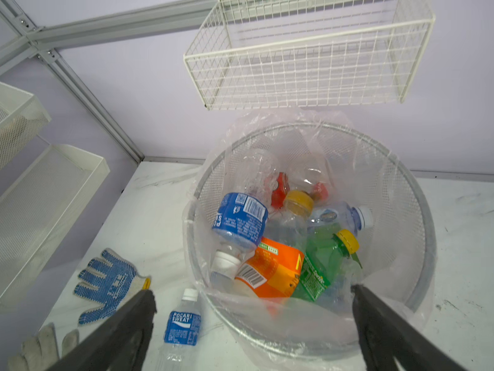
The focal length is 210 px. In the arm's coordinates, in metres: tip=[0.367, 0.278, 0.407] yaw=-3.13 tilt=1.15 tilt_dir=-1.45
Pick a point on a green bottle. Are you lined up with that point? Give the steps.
Green bottle: at (326, 251)
Spot straight below the gripper: (277, 325)
Offset right in the picture ≈ 0.062 m
Offset up in the picture ≈ 0.078 m
Picture right, in the arm's axes = (cos(yaw), sin(yaw)) = (cos(-3.13), sin(-3.13)) = (-1.000, -0.012)
Picture up, in the arm's axes = (-sin(yaw), cos(yaw)) = (0.012, -1.000)
Move = offset right * picture right + offset up * picture up = 0.062 * (-1.000, -0.012) + 0.078 * (0.012, -1.000) = (-0.061, -0.079) m
New position = tip + move = (0.367, 0.278) + (-0.061, -0.079) = (0.306, 0.199) m
Length of the move = sqrt((-0.061)^2 + (-0.079)^2) = 0.100 m
Lined up (within 0.02 m)? 0.100 >= 0.02, so no
